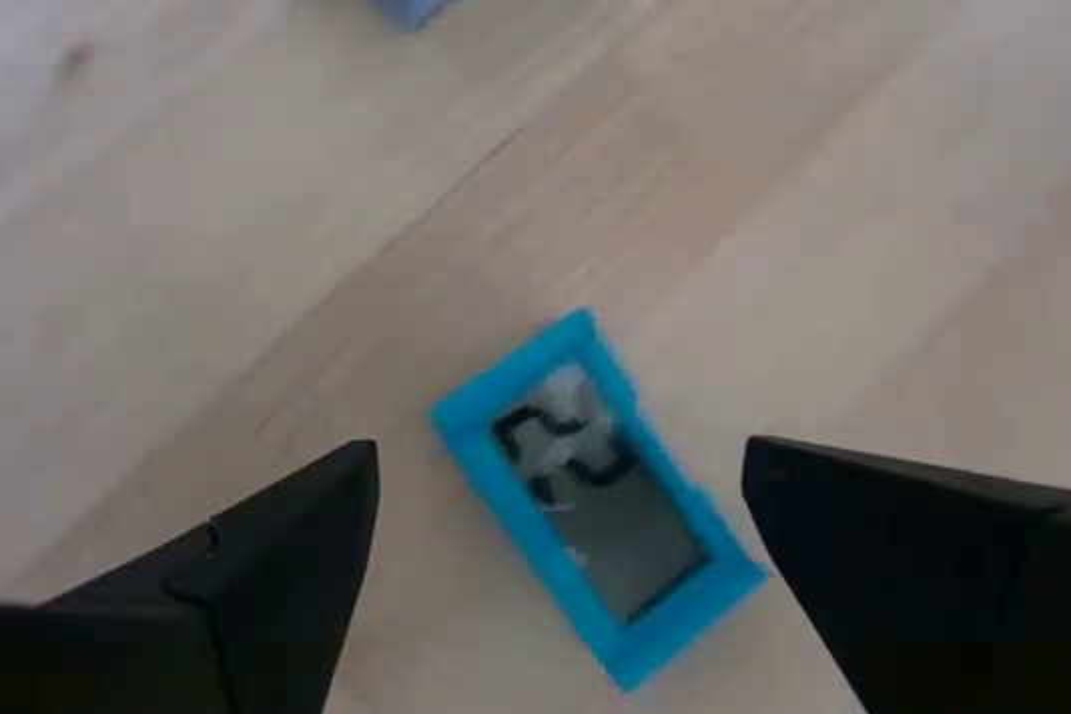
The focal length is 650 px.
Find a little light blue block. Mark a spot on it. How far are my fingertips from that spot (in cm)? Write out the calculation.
Where the fingertips would meet: at (572, 469), depth ≈ 10.9 cm
Little light blue block: at (638, 638), depth ≈ 11.9 cm
Forward = object depth − fingertip depth = 11.9 − 10.9 = 1.0 cm
Right of the fingertips ≈ 1.3 cm
Down from the fingertips ≈ 3.3 cm
Straight-line distance = √(forward² + right² + down²) = √(1.0² + 1.3² + 3.3²) = 3.7 cm
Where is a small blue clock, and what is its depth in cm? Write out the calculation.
Position in the image: (634, 552)
Edge pixels: (506, 360), (692, 640)
Span in pixels = √((692 − 506)² + (640 − 360)²) = 336 px
True span ≈ 6.2 cm
Distance = focal length × true span / span in pixels = 650 × 6.2 / 336 = 12.0 cm
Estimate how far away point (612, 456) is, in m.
0.120
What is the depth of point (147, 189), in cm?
12.3
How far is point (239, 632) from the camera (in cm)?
6.3
